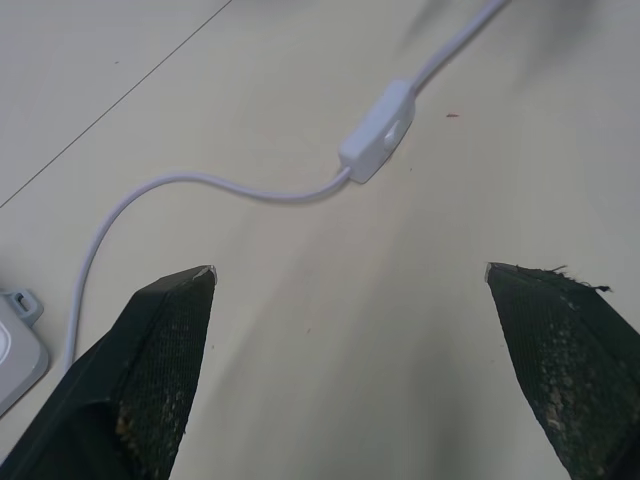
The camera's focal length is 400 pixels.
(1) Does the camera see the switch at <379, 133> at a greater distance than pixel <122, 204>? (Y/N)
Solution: N
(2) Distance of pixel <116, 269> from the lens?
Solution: That's 21.7 centimeters.
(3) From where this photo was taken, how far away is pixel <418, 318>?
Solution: Approximately 16.9 centimeters.
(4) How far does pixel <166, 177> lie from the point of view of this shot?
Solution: Maybe 24.5 centimeters.
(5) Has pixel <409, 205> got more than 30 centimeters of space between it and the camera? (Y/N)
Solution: N
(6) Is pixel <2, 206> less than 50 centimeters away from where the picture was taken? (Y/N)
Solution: Y
